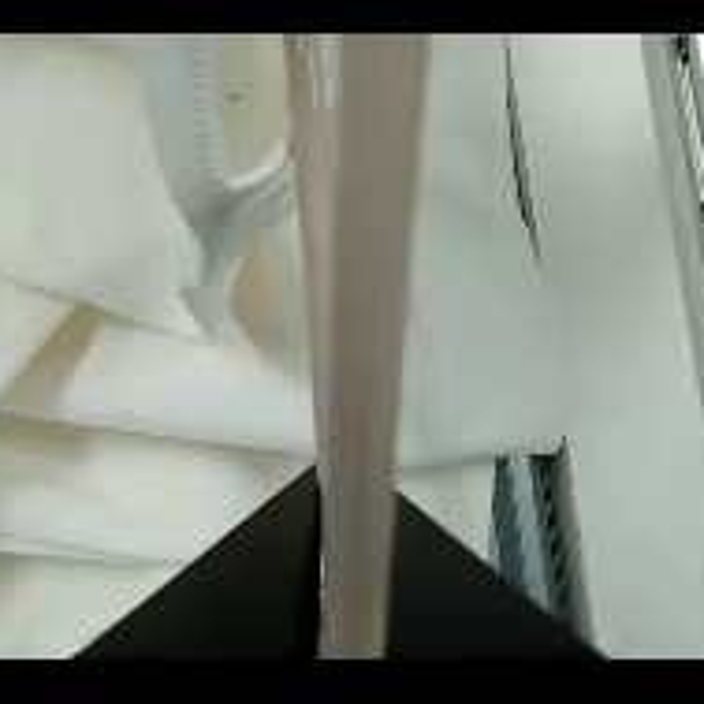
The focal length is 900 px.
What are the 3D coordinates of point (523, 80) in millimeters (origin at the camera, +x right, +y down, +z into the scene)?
(65, -104, 345)

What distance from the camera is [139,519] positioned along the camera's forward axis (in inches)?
10.11

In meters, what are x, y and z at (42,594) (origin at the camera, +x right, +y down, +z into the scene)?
(-0.089, 0.070, 0.253)

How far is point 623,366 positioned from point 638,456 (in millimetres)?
34

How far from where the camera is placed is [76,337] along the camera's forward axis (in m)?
0.25

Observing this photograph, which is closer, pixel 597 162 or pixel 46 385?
pixel 46 385

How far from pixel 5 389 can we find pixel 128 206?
0.206 feet

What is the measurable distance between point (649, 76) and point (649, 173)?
0.04 meters

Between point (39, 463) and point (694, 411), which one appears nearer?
point (39, 463)

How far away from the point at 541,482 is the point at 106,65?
8.00 inches

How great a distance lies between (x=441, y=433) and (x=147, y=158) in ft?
0.42

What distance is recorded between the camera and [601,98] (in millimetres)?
355

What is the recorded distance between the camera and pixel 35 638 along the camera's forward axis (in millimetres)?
252

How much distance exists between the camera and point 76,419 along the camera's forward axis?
0.820 feet

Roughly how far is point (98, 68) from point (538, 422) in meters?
0.18

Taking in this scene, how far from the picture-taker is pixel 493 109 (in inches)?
13.01

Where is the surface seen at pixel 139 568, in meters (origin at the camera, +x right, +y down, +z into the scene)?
(-0.062, 0.064, 0.260)

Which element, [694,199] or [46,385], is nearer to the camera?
[46,385]

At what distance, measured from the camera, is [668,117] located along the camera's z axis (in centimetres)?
36.1

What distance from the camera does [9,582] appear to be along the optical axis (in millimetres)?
250

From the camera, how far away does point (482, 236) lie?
31.7cm
